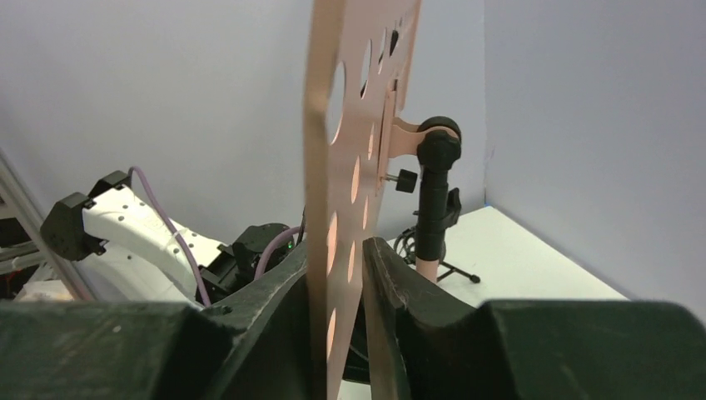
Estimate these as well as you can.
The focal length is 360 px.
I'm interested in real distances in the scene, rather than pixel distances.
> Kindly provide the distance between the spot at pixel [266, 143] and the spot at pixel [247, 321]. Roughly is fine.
Around 768 mm, point to point.
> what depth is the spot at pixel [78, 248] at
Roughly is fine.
495 mm, roughly.
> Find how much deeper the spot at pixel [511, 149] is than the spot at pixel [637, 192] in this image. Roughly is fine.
I'd say 280 mm.
